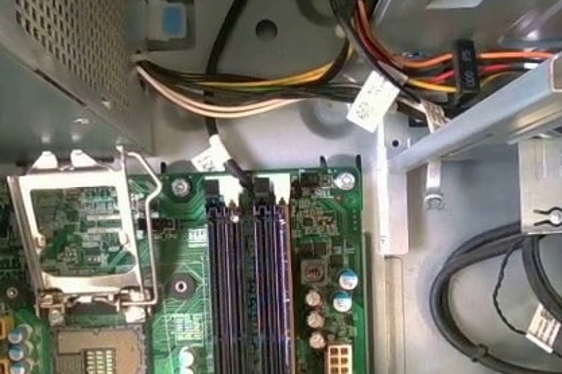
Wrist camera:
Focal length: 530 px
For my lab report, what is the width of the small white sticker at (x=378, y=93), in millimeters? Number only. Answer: 13
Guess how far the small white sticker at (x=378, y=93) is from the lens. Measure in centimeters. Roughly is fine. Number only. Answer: 20
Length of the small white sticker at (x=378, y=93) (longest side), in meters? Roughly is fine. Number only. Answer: 0.02
